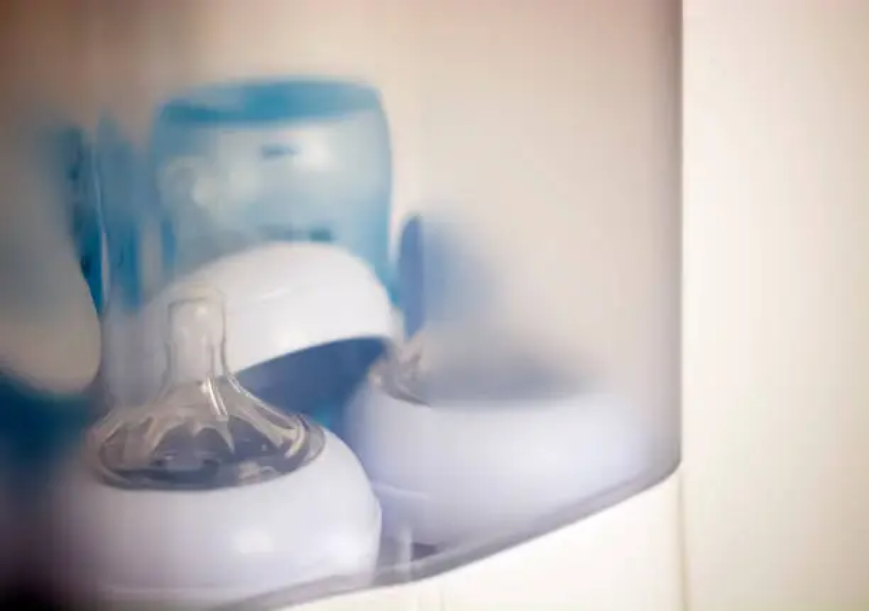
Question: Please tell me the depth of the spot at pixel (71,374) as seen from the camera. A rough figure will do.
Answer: I'd estimate 14 inches.

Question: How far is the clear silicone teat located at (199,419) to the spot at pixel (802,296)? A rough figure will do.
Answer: Around 7 inches.

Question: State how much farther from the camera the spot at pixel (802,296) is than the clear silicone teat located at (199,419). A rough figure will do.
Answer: The spot at pixel (802,296) sits 3 inches further back.

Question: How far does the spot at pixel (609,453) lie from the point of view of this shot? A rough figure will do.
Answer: I'd say 15 inches.

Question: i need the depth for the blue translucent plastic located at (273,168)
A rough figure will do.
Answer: It's roughly 14 inches from the lens.

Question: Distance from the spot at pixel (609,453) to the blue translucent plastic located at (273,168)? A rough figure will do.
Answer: I get 5 inches.

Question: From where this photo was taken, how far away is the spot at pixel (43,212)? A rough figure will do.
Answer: I'd say 14 inches.

